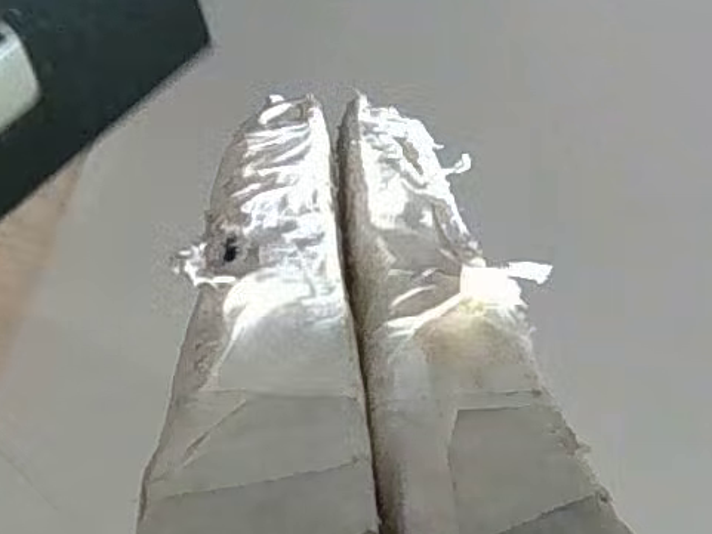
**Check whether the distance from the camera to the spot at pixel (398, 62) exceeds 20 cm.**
Yep

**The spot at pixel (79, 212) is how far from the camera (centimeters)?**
54.8 cm

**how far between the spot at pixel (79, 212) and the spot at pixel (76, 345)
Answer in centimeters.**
7.8 cm

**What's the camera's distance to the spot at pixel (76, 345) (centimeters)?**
53.8 cm

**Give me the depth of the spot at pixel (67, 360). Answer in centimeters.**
53.9 cm

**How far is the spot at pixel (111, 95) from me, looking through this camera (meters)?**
0.327 m

